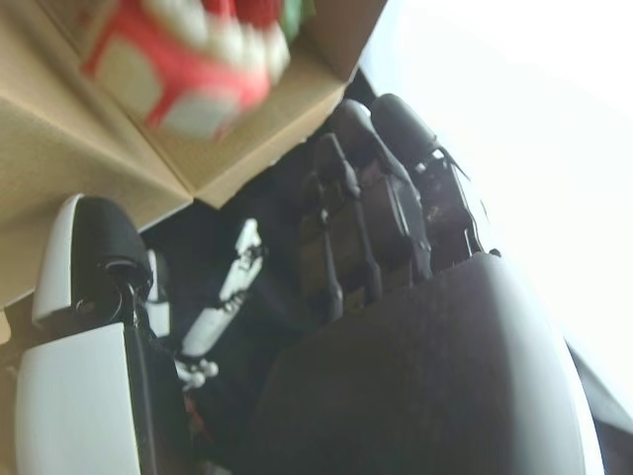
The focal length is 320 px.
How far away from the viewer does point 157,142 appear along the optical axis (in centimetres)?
20.2

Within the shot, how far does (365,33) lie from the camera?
0.193m
